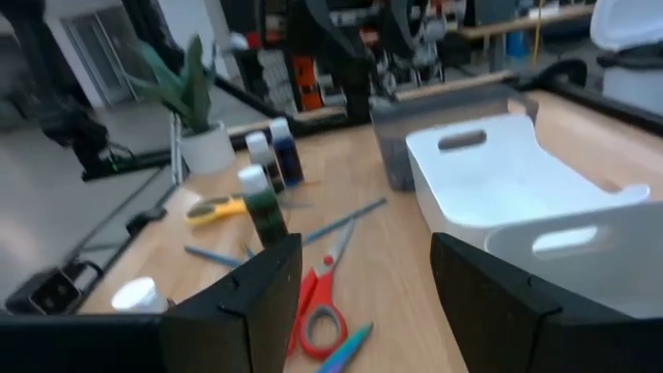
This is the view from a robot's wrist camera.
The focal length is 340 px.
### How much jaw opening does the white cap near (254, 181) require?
2.5 cm.

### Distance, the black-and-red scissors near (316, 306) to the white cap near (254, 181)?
13.9 cm.

